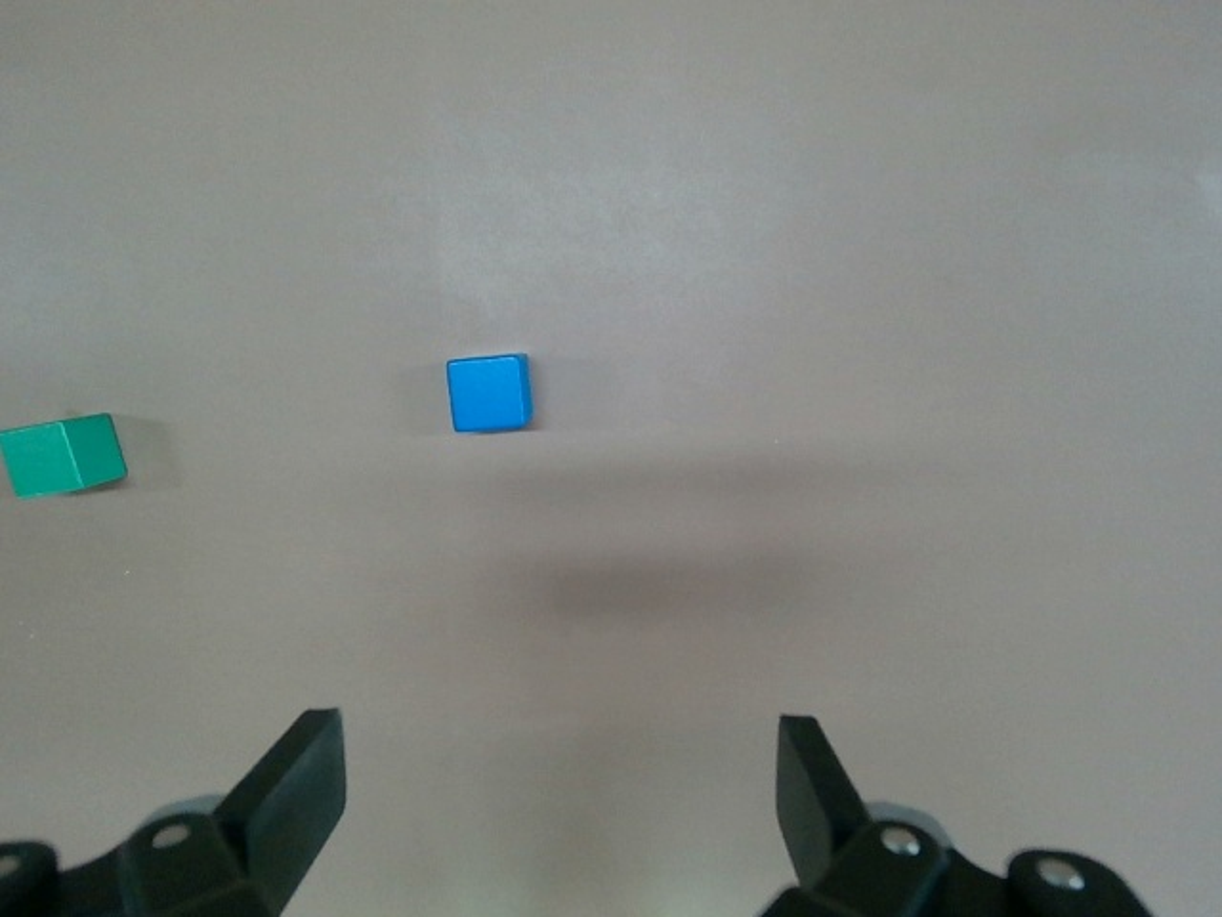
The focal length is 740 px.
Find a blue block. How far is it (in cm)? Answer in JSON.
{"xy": [491, 394], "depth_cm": 50.6}
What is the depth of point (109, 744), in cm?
60.7
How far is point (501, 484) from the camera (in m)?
0.565
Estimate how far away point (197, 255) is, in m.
0.537
